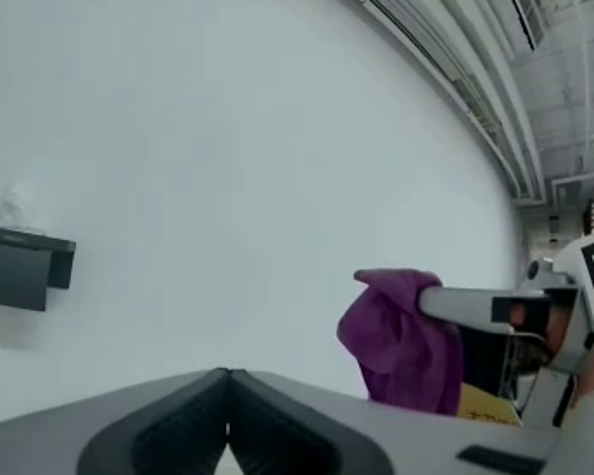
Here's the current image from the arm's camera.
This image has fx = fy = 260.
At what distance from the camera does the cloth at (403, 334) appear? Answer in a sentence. Relative to the camera, the cloth at (403, 334) sits at a depth of 22.9 cm.
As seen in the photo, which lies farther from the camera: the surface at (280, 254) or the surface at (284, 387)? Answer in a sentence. Comparing how far the surface at (280, 254) and the surface at (284, 387) are from the camera, the farther is the surface at (280, 254).
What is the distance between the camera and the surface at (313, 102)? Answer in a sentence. The surface at (313, 102) sits 86.7 cm from the camera.
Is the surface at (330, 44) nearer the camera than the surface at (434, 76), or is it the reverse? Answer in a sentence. Of the surface at (434, 76) and the surface at (330, 44), the one nearer the lens is the surface at (330, 44).
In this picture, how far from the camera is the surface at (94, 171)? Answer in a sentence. From the viewpoint of this photo, the surface at (94, 171) is 42.4 cm away.
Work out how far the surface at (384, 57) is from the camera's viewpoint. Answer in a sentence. From the lens, the surface at (384, 57) is about 129.3 cm away.
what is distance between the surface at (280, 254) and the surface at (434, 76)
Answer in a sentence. The surface at (434, 76) lies at a distance from the surface at (280, 254) of about 176.5 cm.
